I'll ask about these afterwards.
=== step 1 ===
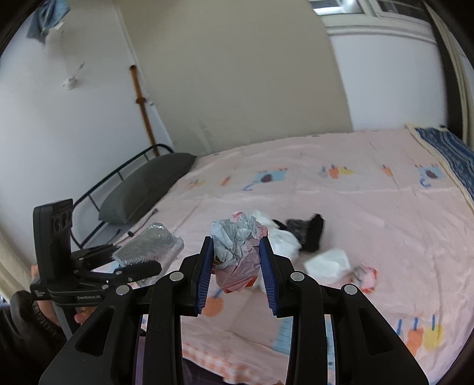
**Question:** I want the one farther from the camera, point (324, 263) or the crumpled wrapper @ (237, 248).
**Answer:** Point (324, 263)

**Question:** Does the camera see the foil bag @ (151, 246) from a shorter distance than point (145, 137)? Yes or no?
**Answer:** Yes

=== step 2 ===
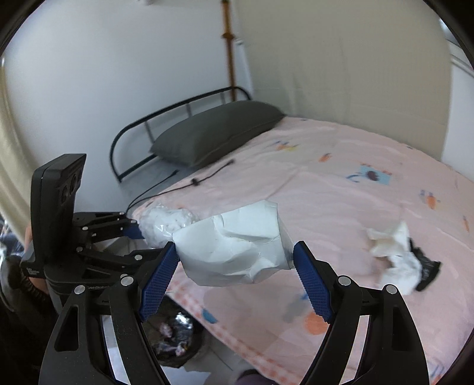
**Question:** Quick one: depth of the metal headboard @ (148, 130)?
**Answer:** Around 76.4 centimetres

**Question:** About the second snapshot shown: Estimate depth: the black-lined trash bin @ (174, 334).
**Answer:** Around 51.3 centimetres

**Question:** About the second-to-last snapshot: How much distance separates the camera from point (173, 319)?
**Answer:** Around 5.0 centimetres

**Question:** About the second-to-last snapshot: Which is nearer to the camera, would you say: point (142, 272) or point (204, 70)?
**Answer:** Point (142, 272)

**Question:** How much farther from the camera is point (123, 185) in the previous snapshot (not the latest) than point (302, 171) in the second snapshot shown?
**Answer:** 23.2 centimetres

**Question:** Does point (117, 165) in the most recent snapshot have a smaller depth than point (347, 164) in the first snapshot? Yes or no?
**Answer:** No

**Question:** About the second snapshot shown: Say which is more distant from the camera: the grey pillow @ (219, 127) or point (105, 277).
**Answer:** The grey pillow @ (219, 127)

